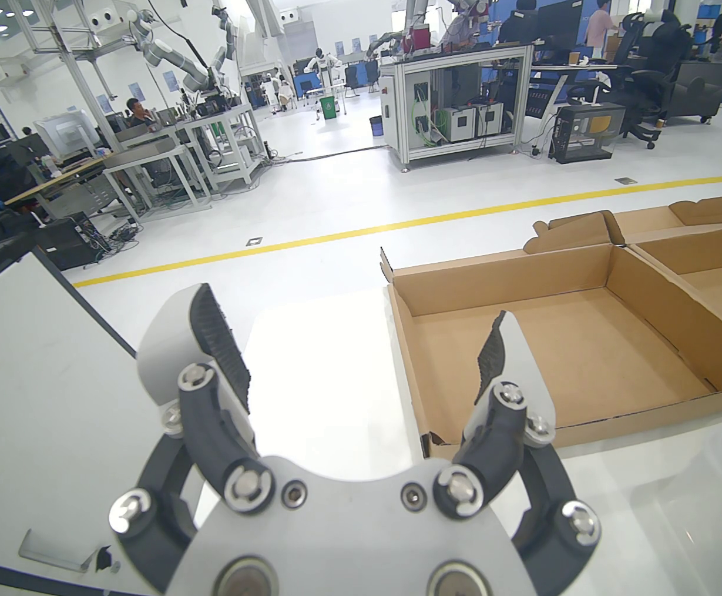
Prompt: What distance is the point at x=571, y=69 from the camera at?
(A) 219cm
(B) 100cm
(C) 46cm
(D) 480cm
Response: A

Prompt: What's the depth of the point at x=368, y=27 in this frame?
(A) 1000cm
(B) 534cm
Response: B

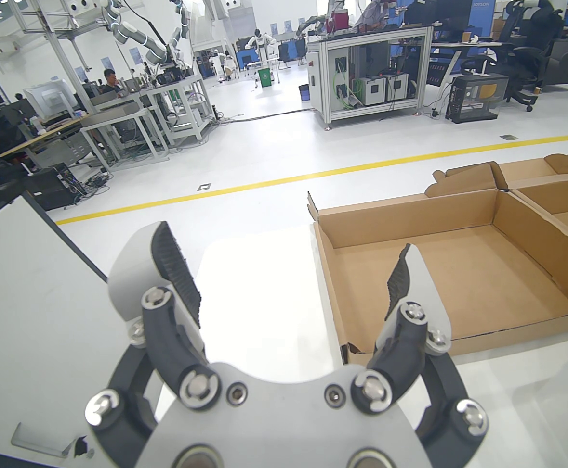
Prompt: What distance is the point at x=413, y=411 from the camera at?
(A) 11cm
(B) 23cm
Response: B

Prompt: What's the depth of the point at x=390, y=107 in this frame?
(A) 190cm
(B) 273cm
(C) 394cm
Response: B

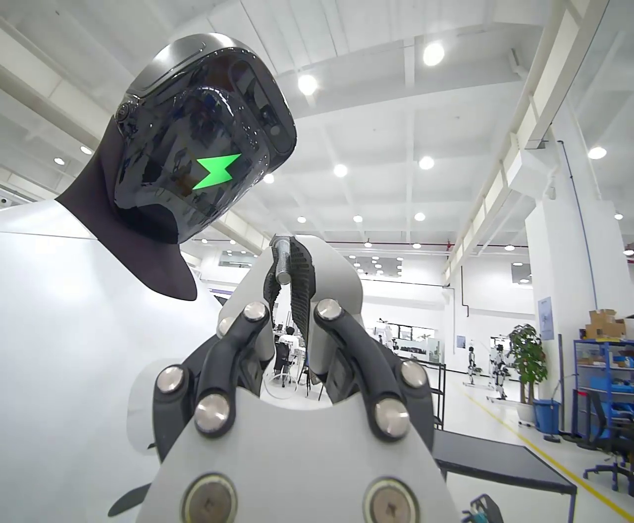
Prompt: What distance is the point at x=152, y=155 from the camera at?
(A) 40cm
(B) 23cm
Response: B

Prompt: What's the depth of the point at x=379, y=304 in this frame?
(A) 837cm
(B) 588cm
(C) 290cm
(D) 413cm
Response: A

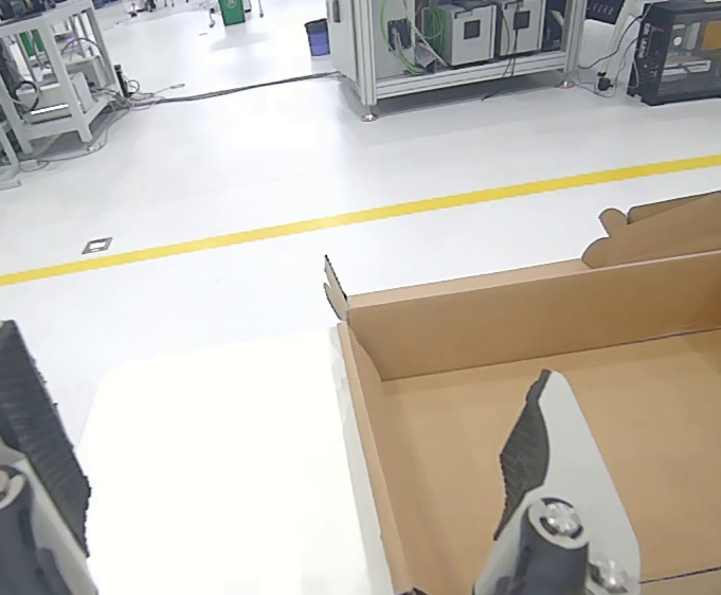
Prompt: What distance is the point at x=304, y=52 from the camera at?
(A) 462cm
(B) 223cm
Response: A

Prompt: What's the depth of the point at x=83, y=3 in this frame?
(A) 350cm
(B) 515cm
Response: A

